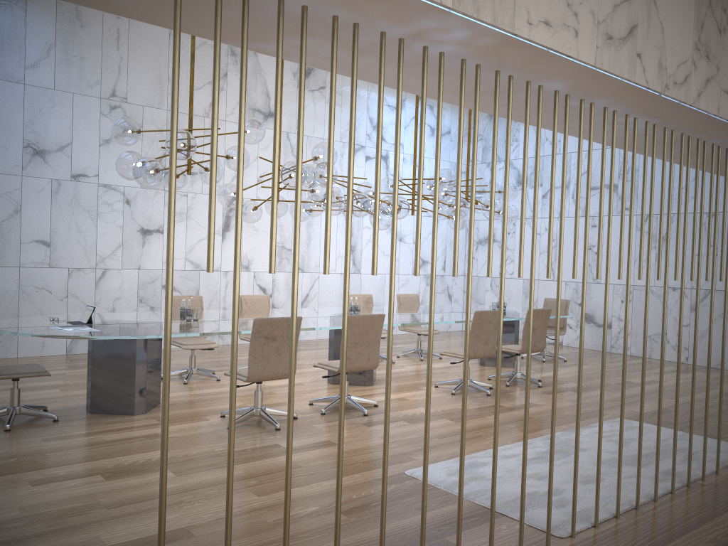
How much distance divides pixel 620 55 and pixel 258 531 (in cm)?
316

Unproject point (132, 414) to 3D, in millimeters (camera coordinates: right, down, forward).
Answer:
(-2153, 1320, 5866)

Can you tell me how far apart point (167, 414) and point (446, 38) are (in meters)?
1.91

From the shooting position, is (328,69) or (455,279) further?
(455,279)

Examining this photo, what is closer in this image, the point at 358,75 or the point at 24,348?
the point at 358,75

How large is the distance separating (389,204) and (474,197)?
463 centimetres

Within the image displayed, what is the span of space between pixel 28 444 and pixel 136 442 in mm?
791

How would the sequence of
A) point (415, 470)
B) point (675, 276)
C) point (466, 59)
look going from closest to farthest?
point (466, 59), point (675, 276), point (415, 470)

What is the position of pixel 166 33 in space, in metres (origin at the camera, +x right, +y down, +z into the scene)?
(-3.08, -3.73, 9.80)

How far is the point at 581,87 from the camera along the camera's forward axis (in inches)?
133

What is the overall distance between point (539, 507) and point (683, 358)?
25.5 feet

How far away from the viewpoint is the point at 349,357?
616 centimetres

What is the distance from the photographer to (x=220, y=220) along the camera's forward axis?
1050 centimetres

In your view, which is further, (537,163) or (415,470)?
(415,470)

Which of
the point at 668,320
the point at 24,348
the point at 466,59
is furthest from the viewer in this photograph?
the point at 668,320

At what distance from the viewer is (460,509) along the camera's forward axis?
2.95 metres

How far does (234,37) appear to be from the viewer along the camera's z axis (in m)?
2.82

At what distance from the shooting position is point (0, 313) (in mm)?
8527

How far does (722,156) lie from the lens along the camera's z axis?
206 inches

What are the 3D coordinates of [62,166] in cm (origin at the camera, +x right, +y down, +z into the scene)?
(-428, -151, 895)

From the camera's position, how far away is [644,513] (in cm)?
396

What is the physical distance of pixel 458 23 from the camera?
8.37 ft

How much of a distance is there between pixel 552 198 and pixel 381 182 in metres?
5.74
